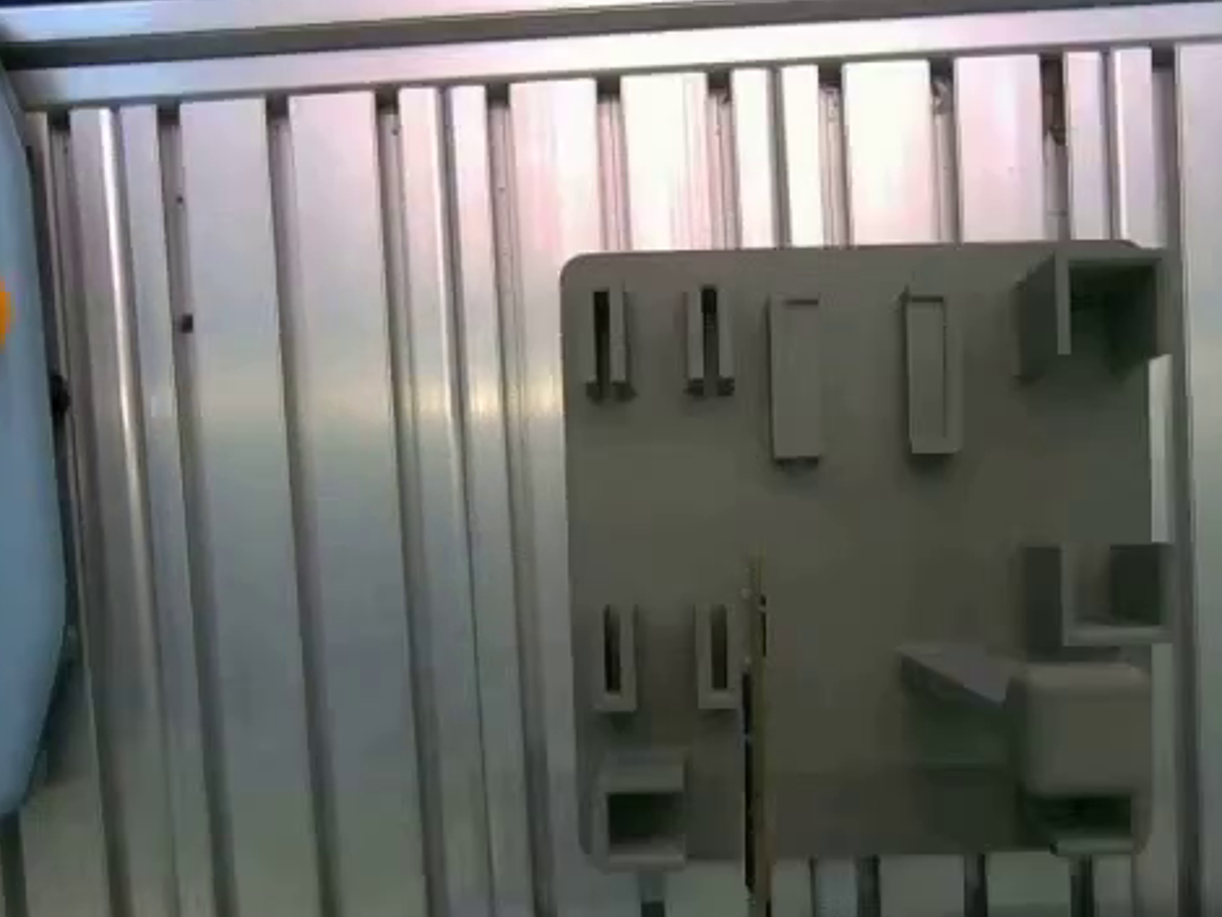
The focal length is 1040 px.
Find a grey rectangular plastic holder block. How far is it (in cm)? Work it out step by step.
Position in the image: (816, 412)
Endpoints: (863, 249), (878, 854)
Span in pixels = √((878 - 863)² + (854 - 249)²) = 605 px
Actual span ≈ 21.5 cm
Distance from the camera = focal length × actual span / span in pixels = 1040 × 21.5 / 605 = 37.0 cm
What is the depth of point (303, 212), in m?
0.370
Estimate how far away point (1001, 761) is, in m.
0.371
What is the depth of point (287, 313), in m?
0.374
